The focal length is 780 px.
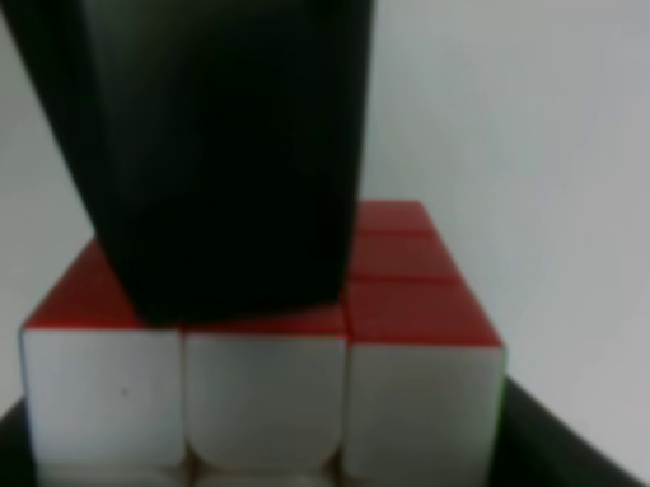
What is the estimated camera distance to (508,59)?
1.713 feet

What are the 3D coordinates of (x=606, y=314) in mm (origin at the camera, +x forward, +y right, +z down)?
(459, 162, 41)

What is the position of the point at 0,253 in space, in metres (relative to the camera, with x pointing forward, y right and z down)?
(0.388, -0.162, 0.005)

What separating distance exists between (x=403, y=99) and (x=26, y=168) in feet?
0.741

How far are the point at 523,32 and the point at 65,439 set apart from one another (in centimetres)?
50.0

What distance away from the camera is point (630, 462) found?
1.394ft

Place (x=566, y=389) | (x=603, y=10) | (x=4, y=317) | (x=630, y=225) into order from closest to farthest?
(x=4, y=317), (x=566, y=389), (x=630, y=225), (x=603, y=10)

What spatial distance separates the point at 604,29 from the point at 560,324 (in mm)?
231

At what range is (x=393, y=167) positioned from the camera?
464mm

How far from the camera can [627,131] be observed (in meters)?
0.522

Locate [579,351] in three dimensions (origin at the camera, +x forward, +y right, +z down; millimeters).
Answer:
(444, 143, 61)

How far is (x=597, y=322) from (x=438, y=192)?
11.7 cm

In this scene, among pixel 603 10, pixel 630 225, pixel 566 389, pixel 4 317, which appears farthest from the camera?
pixel 603 10

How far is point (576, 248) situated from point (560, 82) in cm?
12.1

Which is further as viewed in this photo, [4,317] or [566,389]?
[566,389]

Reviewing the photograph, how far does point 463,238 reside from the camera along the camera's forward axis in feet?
1.497

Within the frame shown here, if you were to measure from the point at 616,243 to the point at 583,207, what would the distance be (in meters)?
0.029

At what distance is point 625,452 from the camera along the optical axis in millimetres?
426

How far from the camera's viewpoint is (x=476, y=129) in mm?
491

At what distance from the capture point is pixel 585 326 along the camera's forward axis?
45.3cm

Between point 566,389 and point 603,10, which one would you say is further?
point 603,10

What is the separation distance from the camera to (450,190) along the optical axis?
0.467 meters

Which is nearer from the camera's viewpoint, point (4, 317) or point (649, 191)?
point (4, 317)
